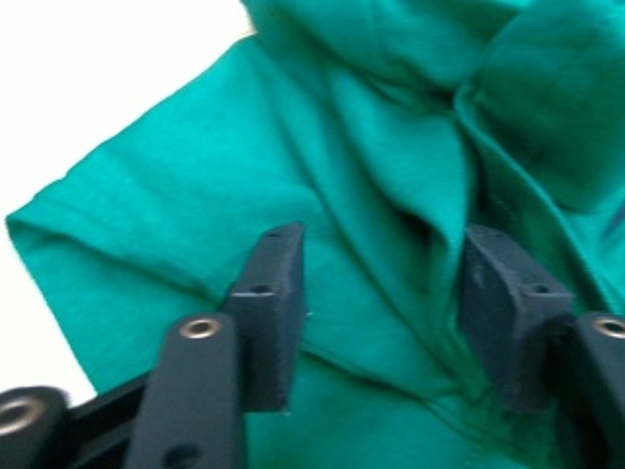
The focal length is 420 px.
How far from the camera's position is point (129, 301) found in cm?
12.1

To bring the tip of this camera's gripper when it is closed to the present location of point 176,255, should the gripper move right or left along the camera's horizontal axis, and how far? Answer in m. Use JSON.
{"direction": "left", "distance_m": 0.056}

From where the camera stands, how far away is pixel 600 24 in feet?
0.28

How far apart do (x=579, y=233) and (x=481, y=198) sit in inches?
1.05

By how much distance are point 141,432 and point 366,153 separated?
0.308ft

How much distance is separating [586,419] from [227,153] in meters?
0.12

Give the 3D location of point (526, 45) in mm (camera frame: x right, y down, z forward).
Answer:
(49, -44, 94)

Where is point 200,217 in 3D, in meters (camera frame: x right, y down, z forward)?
(-0.034, -0.005, 0.130)

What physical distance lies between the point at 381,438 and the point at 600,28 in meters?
0.10

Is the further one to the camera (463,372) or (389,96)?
(389,96)

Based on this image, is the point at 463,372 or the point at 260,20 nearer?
the point at 463,372

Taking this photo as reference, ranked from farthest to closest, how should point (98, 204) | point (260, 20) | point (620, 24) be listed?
point (260, 20) → point (98, 204) → point (620, 24)

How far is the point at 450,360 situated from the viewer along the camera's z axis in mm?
100

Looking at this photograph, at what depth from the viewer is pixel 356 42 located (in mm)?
137

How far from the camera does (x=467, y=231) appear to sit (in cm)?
9.7

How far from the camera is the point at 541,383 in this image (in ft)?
0.24

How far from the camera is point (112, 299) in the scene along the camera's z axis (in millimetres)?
121

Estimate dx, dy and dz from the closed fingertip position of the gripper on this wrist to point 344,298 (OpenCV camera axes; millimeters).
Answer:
(-8, 11, 6)

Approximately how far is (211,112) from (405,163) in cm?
7.2

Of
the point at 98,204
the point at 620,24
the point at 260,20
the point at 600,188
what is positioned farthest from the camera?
the point at 260,20

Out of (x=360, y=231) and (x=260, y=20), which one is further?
(x=260, y=20)

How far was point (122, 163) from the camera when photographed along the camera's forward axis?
0.14 m

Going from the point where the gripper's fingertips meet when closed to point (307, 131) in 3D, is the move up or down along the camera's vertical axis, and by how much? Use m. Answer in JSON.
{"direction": "up", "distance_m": 0.040}

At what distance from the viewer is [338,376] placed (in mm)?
111

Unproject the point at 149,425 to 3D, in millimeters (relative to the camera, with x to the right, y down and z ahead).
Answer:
(-19, 23, 51)

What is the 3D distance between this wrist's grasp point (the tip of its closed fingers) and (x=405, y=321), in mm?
18

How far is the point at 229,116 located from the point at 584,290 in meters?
0.12
